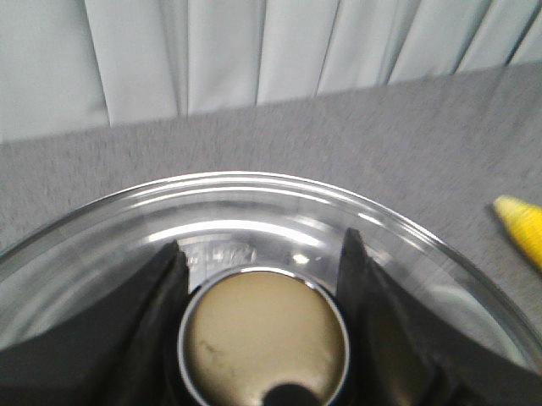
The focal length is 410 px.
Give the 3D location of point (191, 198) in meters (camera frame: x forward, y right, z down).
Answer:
(0.178, -0.034, 0.006)

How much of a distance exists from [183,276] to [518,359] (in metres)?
0.12

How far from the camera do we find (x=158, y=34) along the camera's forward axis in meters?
0.44

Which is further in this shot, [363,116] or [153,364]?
[363,116]

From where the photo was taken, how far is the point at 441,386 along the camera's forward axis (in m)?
0.07

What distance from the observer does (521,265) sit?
16.42 inches

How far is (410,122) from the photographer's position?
57.7cm

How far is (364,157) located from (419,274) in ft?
1.19

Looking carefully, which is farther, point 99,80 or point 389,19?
point 389,19

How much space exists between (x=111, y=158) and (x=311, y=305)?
41.1cm

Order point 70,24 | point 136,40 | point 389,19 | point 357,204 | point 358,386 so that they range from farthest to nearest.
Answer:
point 389,19
point 136,40
point 70,24
point 357,204
point 358,386

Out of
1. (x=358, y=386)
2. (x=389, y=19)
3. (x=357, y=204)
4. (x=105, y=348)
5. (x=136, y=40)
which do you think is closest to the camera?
(x=105, y=348)

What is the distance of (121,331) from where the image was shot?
7.5 cm

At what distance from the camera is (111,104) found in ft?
1.56

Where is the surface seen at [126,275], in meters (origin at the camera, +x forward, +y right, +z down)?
(0.165, -0.057, 0.036)

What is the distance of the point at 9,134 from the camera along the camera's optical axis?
454 mm

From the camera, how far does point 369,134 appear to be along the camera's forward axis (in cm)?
54.8

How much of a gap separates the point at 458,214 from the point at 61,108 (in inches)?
17.69

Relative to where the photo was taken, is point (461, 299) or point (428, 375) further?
point (461, 299)

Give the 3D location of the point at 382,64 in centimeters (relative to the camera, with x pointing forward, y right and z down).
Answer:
(61.4, 16.3, -17.6)

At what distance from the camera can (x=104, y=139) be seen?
18.86 inches

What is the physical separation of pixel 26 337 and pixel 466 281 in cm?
15.9

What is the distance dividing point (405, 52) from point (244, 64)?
250 millimetres
